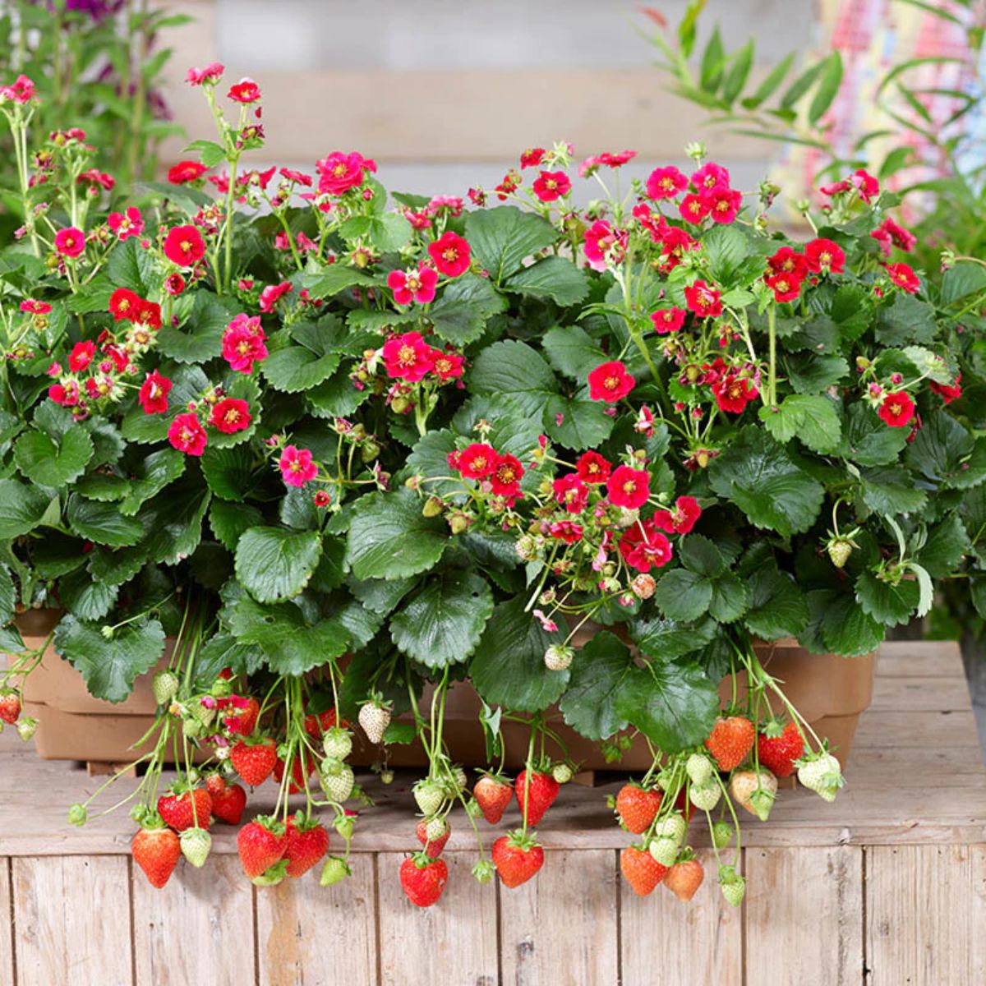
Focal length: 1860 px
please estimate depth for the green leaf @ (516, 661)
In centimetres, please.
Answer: 122.5 centimetres
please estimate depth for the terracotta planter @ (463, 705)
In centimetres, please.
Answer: 133.2 centimetres
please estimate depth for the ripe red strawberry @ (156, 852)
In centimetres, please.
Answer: 124.0 centimetres
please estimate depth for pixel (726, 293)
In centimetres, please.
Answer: 122.1 centimetres
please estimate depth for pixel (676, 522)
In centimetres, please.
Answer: 119.7 centimetres
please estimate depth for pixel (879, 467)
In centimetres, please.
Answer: 124.7 centimetres
